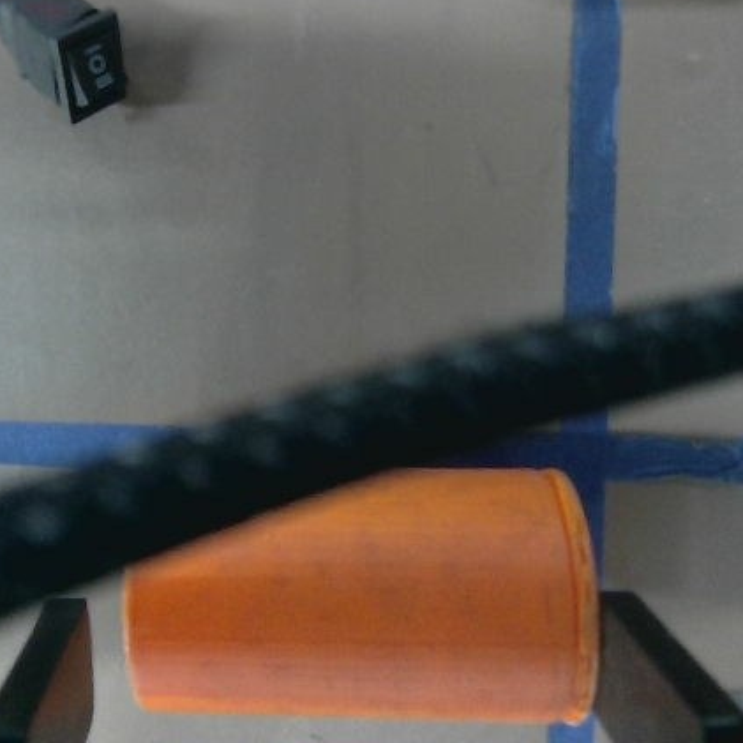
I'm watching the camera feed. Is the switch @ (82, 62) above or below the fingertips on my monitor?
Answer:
above
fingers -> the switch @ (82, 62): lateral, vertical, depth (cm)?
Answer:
left 5.0 / up 10.8 / forward 1.4
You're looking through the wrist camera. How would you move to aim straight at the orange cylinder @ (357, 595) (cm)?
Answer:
right 0.3 / up 1.1
